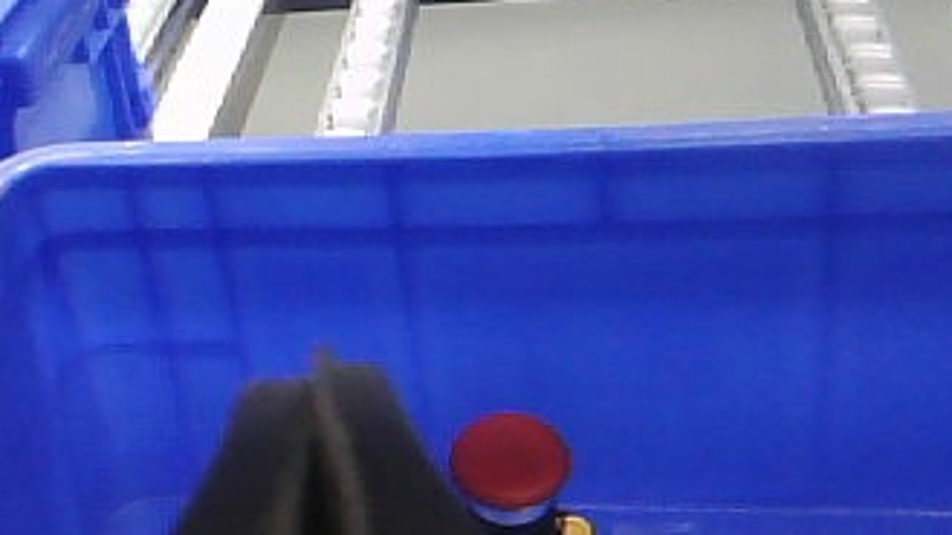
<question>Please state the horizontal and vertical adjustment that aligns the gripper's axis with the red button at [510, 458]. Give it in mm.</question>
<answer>right 68 mm; down 204 mm</answer>
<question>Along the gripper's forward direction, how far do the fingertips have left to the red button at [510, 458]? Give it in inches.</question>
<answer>around 11.6 in</answer>
